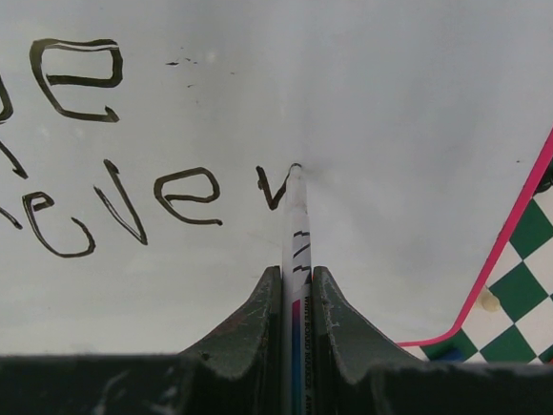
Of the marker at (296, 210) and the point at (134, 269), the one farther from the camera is the point at (134, 269).
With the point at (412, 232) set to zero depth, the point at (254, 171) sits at -0.03 m.
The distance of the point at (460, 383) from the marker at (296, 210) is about 0.12 m.
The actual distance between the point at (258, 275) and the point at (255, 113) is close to 0.11 m.
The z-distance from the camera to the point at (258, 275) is 0.24 m.
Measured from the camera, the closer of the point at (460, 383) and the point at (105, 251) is the point at (460, 383).
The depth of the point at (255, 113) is 0.16 m.
